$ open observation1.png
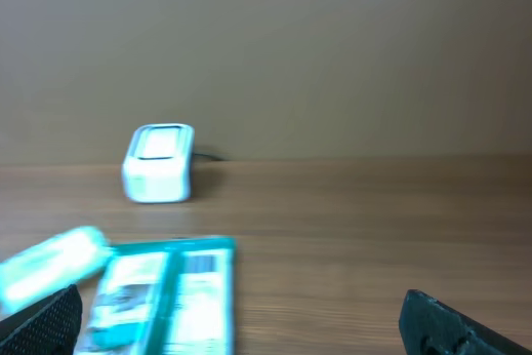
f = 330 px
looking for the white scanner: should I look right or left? left
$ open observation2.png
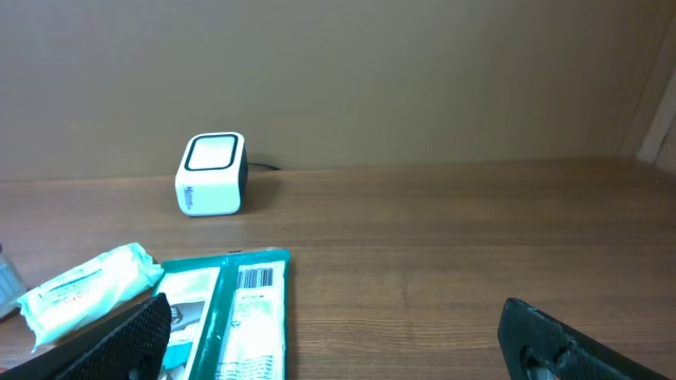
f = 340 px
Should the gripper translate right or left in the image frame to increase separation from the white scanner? right
